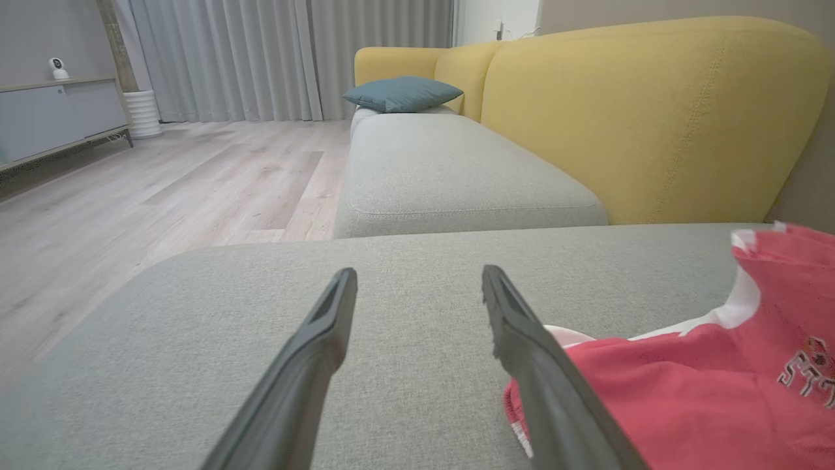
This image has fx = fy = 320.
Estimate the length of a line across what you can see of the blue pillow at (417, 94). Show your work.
Physical span ≈ 63.9 cm
Endpoints: (344, 94), (461, 94)
Span in pixels = 461 - 344 = 117 px
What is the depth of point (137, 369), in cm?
23.7
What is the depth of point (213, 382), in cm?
22.5
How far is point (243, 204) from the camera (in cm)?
143.2
